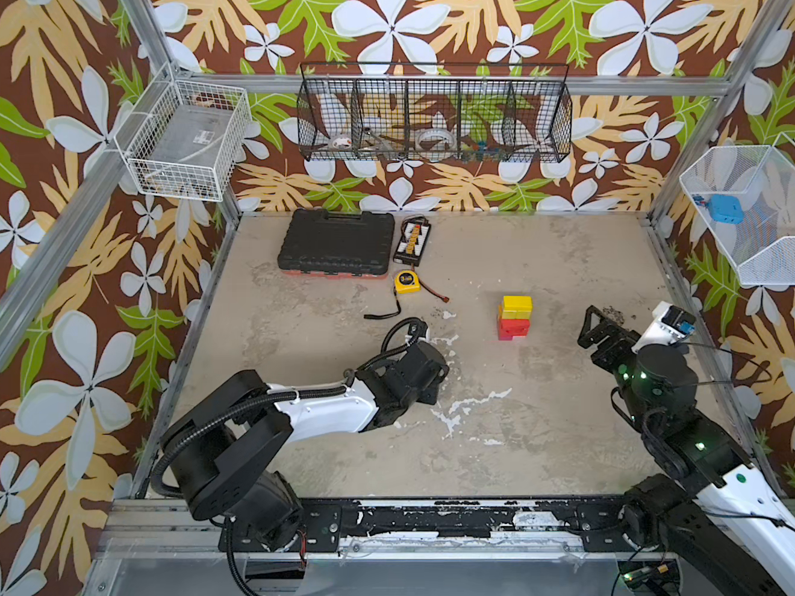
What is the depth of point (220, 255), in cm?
118.9
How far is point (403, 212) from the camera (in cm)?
126.9
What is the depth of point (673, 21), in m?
0.864
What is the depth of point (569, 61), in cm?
92.3
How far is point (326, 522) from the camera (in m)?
0.755
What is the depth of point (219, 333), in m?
1.019
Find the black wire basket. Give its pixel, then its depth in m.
(408, 111), 0.986 m
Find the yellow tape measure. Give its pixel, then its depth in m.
(408, 282), 1.061 m
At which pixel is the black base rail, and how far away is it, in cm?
(321, 525), 75.5 cm
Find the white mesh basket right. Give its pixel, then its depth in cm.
(779, 219), 83.0 cm
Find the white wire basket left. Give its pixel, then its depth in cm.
(183, 138), 86.9 cm
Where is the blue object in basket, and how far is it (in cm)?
(723, 207), 87.8 cm
